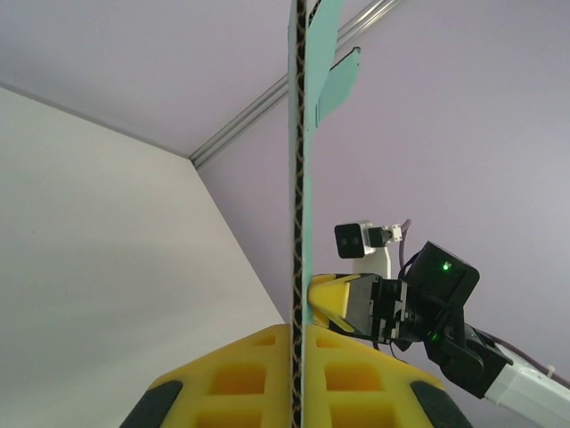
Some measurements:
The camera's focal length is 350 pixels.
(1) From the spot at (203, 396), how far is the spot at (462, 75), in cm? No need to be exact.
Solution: 90 cm.
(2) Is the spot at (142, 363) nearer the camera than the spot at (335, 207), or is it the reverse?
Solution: The spot at (142, 363).
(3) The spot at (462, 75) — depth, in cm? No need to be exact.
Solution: 78 cm.
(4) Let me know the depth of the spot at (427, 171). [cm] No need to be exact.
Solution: 80 cm.
